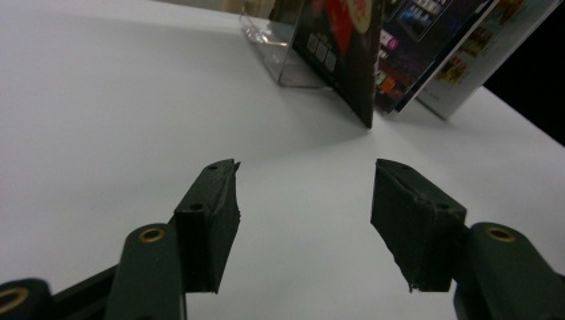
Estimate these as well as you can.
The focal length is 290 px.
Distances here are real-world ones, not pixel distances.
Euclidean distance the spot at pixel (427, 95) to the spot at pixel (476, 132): 8.2 centimetres.
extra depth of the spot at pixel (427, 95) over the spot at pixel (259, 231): 20.0 centimetres.
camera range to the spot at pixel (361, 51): 26.4 centimetres.
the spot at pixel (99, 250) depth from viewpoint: 13.6 centimetres.
